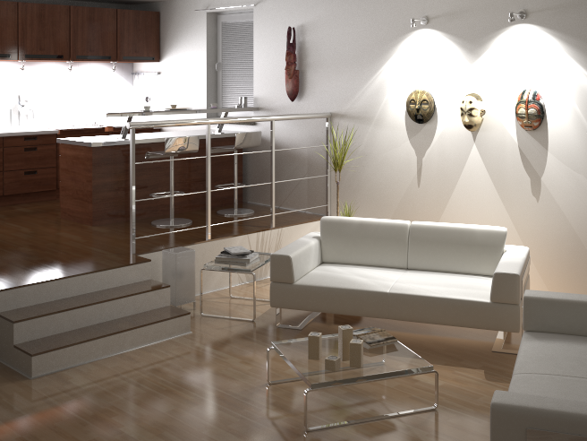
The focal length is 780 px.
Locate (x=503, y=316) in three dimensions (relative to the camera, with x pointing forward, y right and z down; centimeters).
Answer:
(529, 138, 62)

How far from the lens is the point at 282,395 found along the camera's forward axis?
4834 millimetres

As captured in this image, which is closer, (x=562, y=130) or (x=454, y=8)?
(x=562, y=130)

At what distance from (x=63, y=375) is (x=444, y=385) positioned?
2.36 meters

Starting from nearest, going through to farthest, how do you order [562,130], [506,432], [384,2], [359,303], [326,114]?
[506,432] → [359,303] → [562,130] → [384,2] → [326,114]

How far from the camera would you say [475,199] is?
264 inches

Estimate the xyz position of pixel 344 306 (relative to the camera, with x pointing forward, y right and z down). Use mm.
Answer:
(5677, 364, 587)

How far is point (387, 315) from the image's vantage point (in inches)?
220

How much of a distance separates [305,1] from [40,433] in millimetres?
4989

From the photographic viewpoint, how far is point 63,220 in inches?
309

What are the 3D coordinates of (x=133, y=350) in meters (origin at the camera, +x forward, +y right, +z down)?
(5.60, -1.08, 0.86)

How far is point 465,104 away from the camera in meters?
6.50

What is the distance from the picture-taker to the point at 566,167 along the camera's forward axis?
6064mm

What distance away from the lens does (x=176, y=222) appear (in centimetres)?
761

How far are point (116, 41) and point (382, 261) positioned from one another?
491cm

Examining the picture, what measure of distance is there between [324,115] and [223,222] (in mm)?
1436

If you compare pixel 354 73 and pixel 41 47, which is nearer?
pixel 354 73

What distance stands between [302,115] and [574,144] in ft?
8.61

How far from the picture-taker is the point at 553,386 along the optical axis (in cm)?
386

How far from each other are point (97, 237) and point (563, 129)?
13.3 feet

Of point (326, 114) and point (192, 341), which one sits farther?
point (326, 114)

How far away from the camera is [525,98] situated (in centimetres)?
616

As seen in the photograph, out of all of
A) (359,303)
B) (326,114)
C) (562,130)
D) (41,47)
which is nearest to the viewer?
(359,303)
